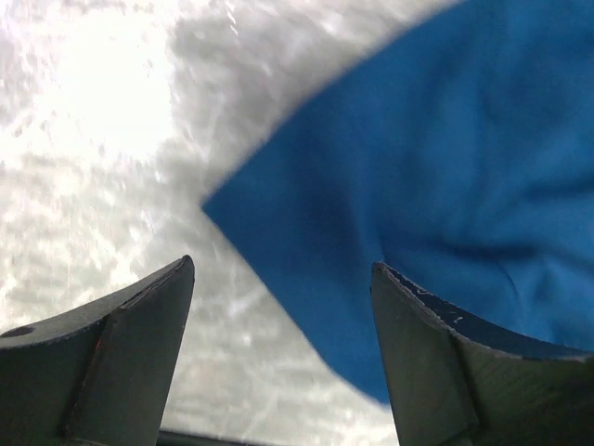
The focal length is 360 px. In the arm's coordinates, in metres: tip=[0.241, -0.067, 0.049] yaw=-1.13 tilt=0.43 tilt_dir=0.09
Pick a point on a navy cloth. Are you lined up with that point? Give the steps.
Navy cloth: at (440, 163)
Going straight down, the gripper lands at: (273, 227)
Offset right in the image ≈ 0.079 m
Offset up in the image ≈ 0.032 m
Image right, in the arm's axes = (cos(yaw), sin(yaw)) = (cos(-1.13), sin(-1.13)) = (0.427, -0.904)
Image up, in the arm's axes = (-sin(yaw), cos(yaw)) = (0.904, 0.427)
Move = offset right × image right + offset up × image up = 0.079 × (0.427, -0.904) + 0.032 × (0.904, 0.427) = (0.063, -0.058) m
Target = tip + move = (0.241, -0.067) + (0.063, -0.058) = (0.304, -0.125) m
Length of the move = √(0.063² + (-0.058)²) = 0.086 m
Lined up (within 0.02 m)? 0.086 ≥ 0.02, so no
